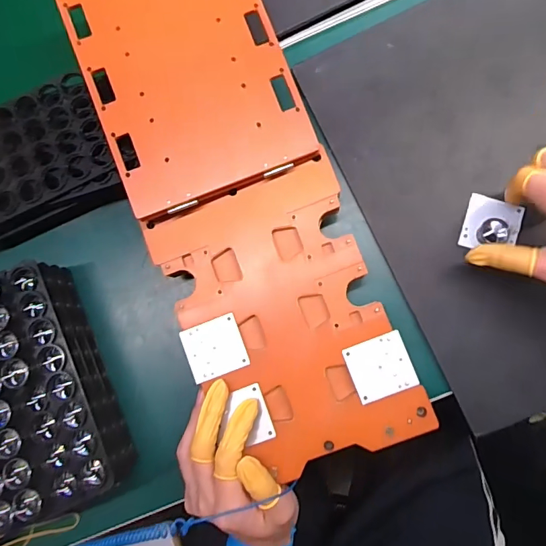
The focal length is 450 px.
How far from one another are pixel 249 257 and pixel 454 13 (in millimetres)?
292

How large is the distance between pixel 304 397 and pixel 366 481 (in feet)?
1.007

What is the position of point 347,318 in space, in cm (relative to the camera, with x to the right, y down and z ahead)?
(6.0, 3.7, 36.0)

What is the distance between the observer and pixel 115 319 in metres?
0.419

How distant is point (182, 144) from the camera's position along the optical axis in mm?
367

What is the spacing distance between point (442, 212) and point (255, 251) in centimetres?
16.5

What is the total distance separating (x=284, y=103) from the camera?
36.6 centimetres

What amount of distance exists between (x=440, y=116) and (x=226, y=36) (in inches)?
7.80

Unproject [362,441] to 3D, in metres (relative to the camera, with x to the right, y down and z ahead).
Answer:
(0.069, 0.130, 0.346)

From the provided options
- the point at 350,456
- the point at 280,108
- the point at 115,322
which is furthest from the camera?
the point at 350,456

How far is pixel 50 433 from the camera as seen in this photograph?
1.154ft

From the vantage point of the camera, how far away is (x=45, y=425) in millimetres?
351

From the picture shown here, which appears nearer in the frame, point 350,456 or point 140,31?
point 140,31

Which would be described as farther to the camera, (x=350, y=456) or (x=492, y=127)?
(x=350, y=456)

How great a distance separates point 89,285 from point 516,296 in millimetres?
380

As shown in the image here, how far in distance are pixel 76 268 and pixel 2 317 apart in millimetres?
84

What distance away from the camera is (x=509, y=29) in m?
0.402

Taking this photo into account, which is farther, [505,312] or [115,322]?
[115,322]

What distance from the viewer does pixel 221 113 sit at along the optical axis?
0.367m

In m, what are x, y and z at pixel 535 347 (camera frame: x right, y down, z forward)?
(0.218, 0.062, 0.370)

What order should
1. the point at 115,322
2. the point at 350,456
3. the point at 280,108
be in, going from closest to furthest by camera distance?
the point at 280,108 < the point at 115,322 < the point at 350,456

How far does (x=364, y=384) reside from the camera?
1.152 feet

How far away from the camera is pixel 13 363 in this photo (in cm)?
35.2
